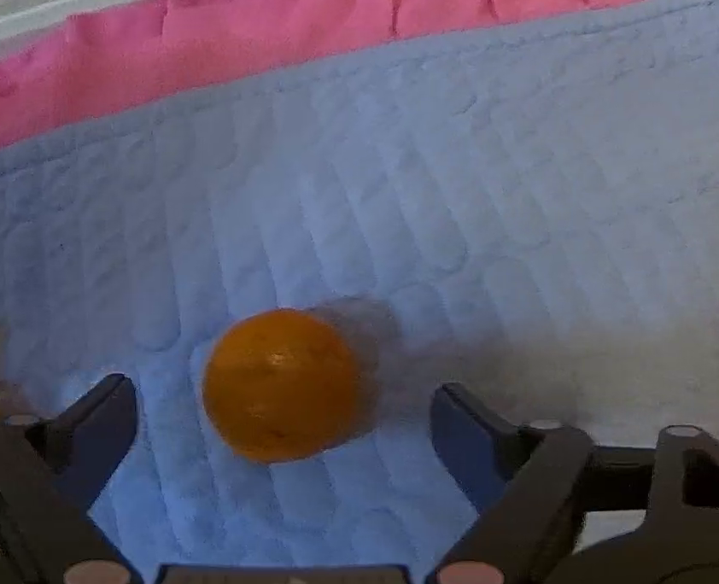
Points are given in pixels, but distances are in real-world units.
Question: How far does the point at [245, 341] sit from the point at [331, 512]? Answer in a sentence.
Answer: It's about 5.3 centimeters.

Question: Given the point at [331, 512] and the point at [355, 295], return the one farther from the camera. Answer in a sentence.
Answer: The point at [355, 295] sits farther back.

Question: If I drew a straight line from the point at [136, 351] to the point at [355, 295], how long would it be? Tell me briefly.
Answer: 7.1 centimeters or so.

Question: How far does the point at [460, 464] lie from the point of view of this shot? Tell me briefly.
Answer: About 12.0 centimeters from the camera.

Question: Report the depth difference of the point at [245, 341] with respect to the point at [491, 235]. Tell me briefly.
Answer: Approximately -4.5 centimeters.

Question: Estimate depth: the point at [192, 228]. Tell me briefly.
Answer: Somewhere near 21.1 centimeters.

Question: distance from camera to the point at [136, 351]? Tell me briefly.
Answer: 19.0 centimeters or so.

